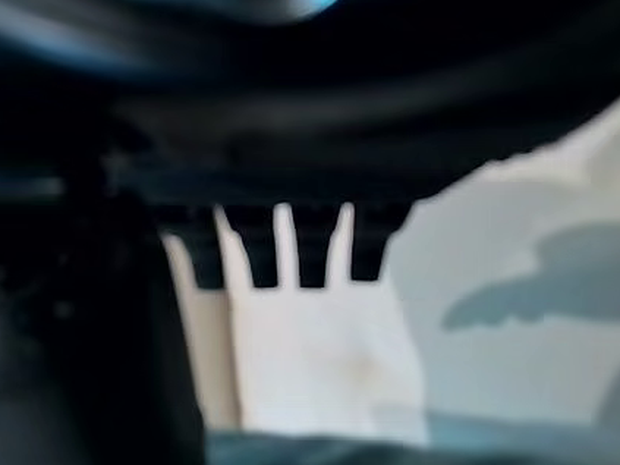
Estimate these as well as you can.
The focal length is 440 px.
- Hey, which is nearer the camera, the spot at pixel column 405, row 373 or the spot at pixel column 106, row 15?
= spot at pixel column 106, row 15
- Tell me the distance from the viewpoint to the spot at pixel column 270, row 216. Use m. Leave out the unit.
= 0.130
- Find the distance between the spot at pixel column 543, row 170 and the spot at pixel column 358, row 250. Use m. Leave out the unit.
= 0.200
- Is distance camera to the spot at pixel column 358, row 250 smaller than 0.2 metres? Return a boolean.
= True
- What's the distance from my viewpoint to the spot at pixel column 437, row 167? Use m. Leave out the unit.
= 0.070
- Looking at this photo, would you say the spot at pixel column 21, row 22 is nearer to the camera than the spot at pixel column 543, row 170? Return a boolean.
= True
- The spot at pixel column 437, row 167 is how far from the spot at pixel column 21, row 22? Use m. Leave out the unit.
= 0.054
